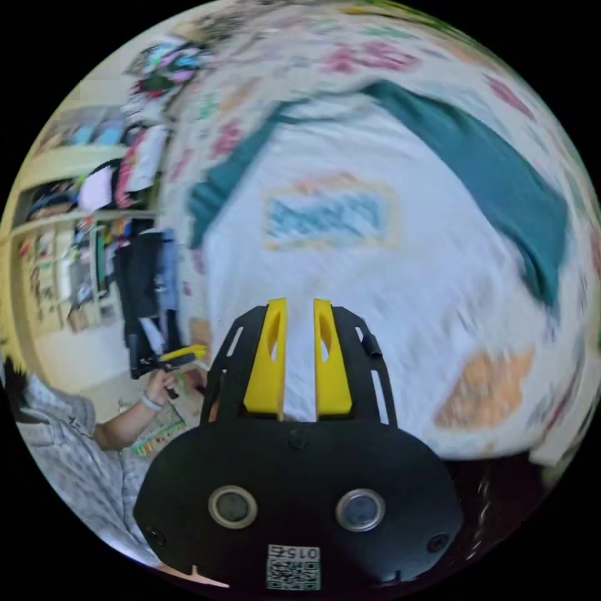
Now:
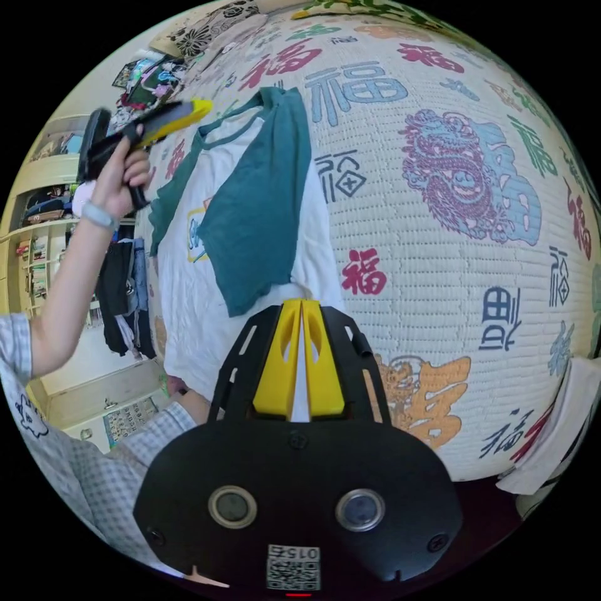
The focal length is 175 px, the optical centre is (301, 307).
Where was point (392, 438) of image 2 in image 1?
on the gripper
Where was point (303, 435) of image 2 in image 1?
on the gripper
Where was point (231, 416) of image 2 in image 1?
on the gripper
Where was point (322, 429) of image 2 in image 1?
on the gripper
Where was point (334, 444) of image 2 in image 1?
on the gripper
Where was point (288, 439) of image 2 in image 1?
on the gripper
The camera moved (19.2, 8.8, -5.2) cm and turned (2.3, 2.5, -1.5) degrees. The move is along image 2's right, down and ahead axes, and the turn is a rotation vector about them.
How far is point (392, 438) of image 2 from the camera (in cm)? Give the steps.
In image 1: it moves with the camera, so can't triangulate
Depth ≈ 4.3 cm
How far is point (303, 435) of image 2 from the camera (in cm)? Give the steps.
In image 1: it moves with the camera, so can't triangulate
Depth ≈ 4.6 cm
